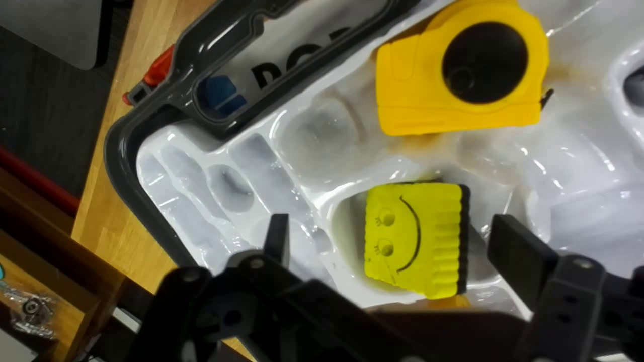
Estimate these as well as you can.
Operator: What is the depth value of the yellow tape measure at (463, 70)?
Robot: 5.3 inches
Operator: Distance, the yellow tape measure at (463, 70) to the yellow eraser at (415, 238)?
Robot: 2.8 inches
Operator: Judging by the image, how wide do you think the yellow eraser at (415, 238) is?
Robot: 1.9 inches
